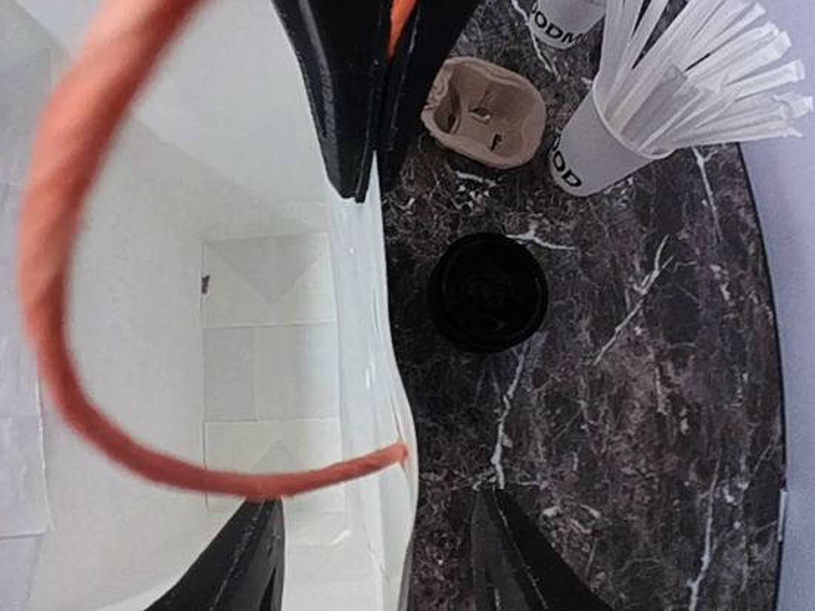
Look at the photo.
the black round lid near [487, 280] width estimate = 9.0 cm
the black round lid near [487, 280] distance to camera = 38.3 cm
